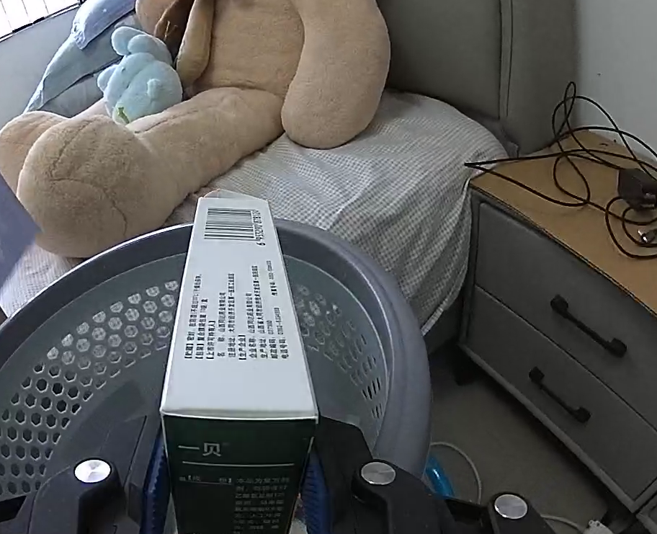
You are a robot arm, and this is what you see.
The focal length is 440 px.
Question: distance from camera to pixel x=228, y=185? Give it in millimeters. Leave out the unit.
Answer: 636

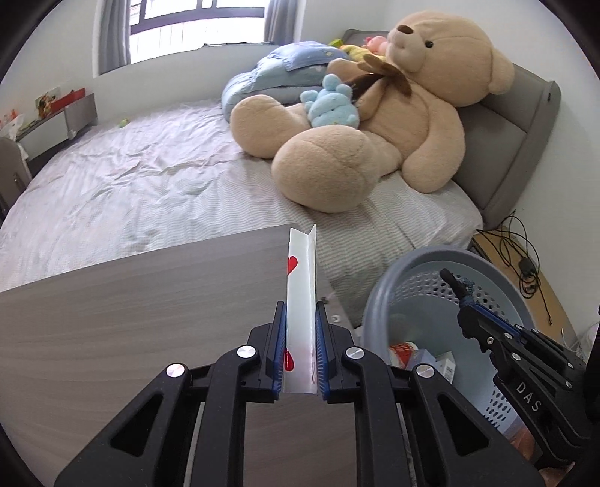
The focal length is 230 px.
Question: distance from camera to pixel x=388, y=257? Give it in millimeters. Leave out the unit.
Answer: 457

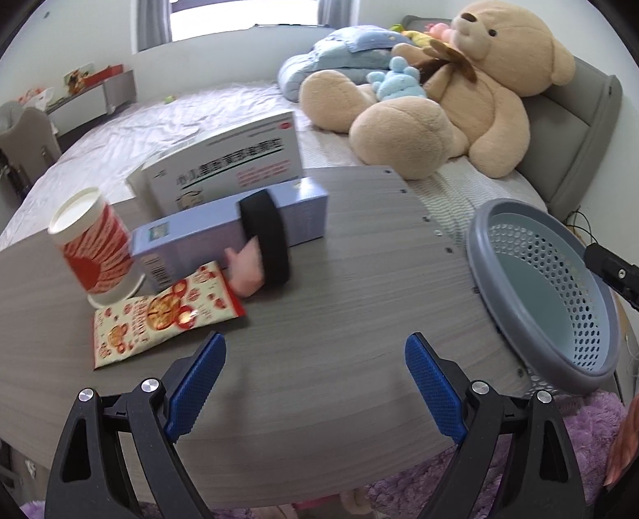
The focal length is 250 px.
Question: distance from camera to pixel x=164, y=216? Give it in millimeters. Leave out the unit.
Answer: 172

